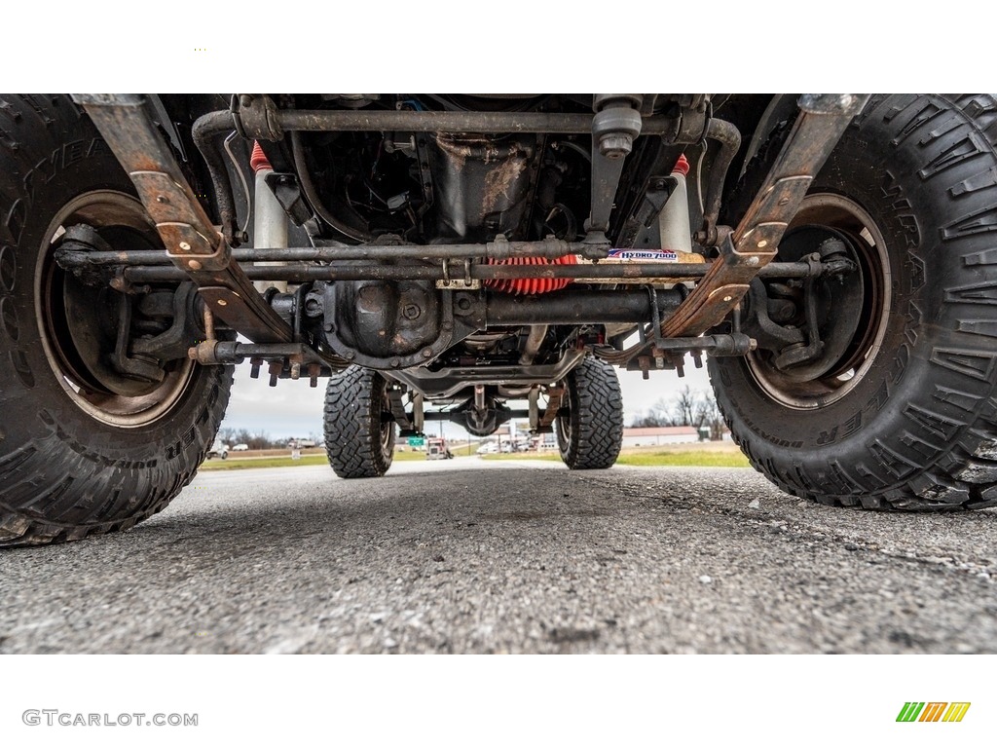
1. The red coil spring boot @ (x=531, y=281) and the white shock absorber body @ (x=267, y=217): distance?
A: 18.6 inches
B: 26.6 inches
A
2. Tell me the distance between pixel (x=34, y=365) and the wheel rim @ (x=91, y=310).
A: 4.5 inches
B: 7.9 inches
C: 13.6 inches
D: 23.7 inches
B
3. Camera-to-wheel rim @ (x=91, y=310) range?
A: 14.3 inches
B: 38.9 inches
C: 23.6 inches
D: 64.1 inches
B
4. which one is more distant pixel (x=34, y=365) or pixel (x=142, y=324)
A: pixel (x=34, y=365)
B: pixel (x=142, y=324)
B
